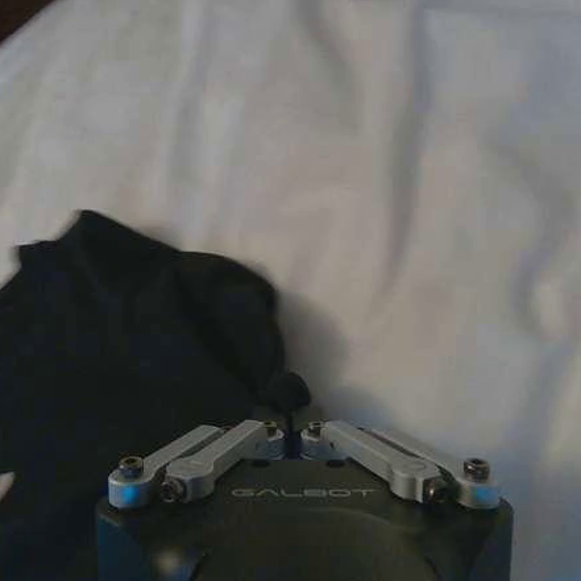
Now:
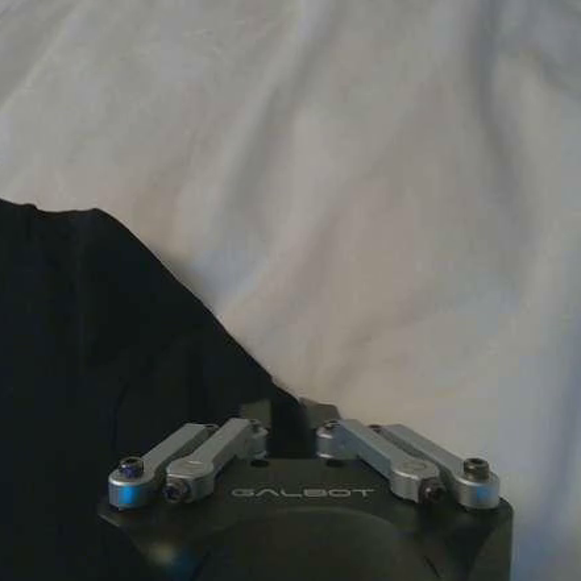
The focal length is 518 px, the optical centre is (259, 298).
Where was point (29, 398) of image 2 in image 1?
[78, 351]
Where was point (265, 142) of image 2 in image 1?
[186, 131]
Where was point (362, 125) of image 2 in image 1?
[245, 89]
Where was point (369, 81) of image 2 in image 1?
[243, 58]
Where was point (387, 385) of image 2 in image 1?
[295, 233]
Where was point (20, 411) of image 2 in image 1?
[75, 361]
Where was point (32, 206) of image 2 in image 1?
[44, 241]
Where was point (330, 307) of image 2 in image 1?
[250, 207]
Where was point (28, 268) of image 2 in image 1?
[53, 280]
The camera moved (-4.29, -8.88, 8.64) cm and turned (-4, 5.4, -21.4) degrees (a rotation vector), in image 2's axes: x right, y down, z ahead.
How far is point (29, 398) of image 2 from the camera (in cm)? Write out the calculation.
Same point in image 1: (78, 351)
Lens distortion: small
Without the rotation = (78, 351) rotated by (4, -5.4, 21.4) degrees = (22, 235)
Shift in y = 235 − 398 = -163 px
Pixels from centre = 235 − 298 = -63 px
Depth = (focal length × move down − pixels from centre × move ahead) ÷ shift = (518 × (-8.88) − (-63) × 8.64) ÷ (-163) = (-4599.84 − (-544.32)) ÷ (-163) = -4055.52 ÷ (-163) = 24.9 cm
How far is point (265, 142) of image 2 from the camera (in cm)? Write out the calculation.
Same point in image 1: (186, 131)
Lens distortion: small
Without the rotation = (186, 131) rotated by (4, -5.4, 21.4) degrees = (210, 63)
Shift in y = 63 − 142 = -79 px
Pixels from centre = 63 − 298 = -235 px
Depth = (focal length × move down − pixels from centre × move ahead) ÷ shift = (518 × (-8.88) − (-235) × 8.64) ÷ (-79) = (-4599.84 − (-2030.4)) ÷ (-79) = -2569.44 ÷ (-79) = 32.5 cm
